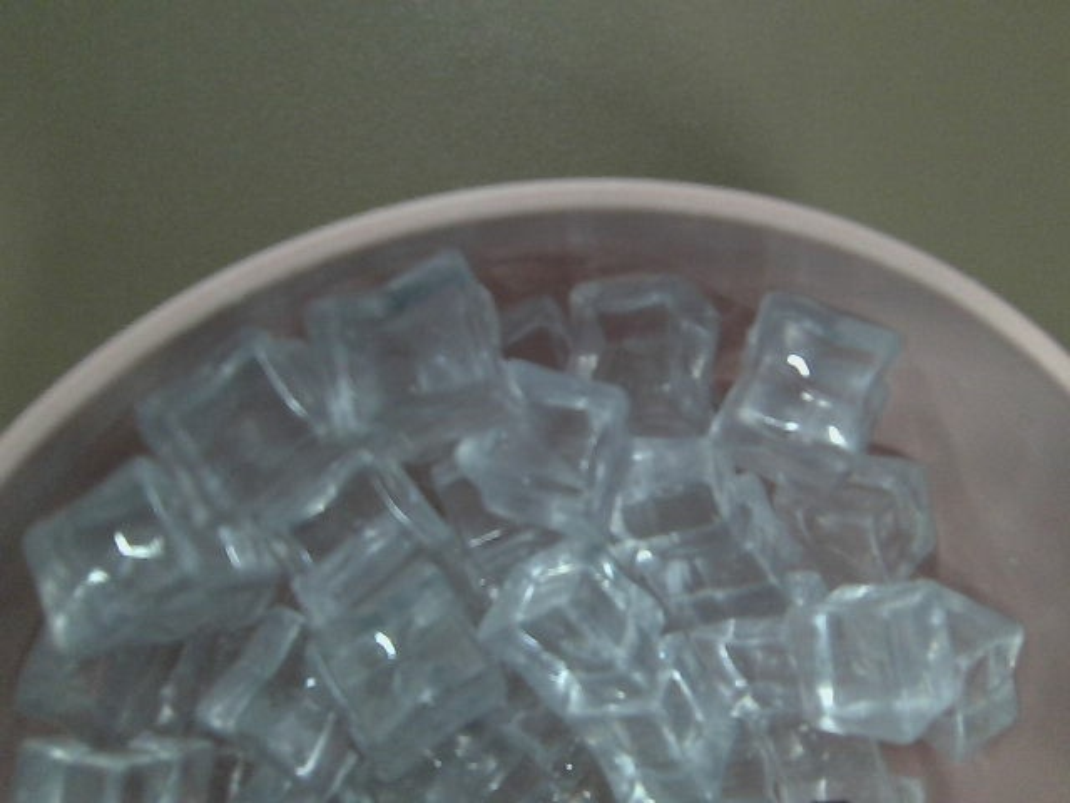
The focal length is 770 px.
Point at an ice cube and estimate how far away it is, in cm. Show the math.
Location: (871, 648)
Edge pixels: (860, 586), (891, 742)
Size in the image = √((891 - 860)² + (742 - 586)²) = 159 px
Actual size ≈ 3.0 cm
Depth = focal length · actual size / size in the image = 770 · 3.0 / 159 = 14.5 cm
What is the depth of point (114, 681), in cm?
12.4
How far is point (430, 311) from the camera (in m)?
0.11
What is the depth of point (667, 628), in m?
0.15
